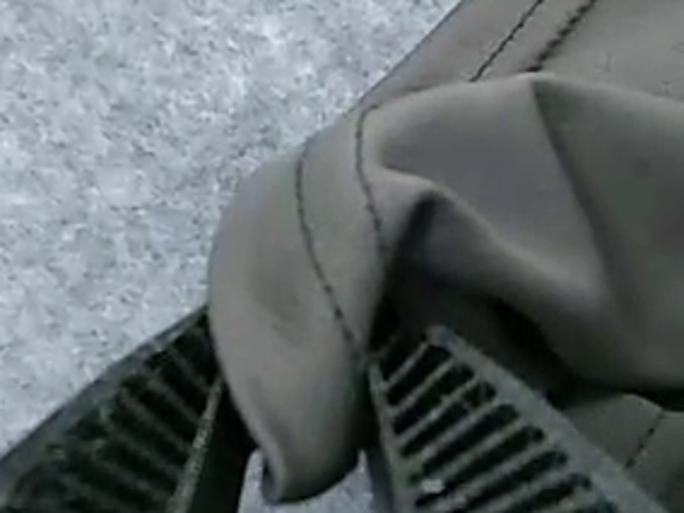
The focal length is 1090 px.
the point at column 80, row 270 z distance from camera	17 cm
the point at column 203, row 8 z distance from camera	18 cm
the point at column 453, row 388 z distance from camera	12 cm
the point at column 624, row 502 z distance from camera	9 cm
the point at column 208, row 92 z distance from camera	18 cm
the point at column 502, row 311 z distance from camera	15 cm
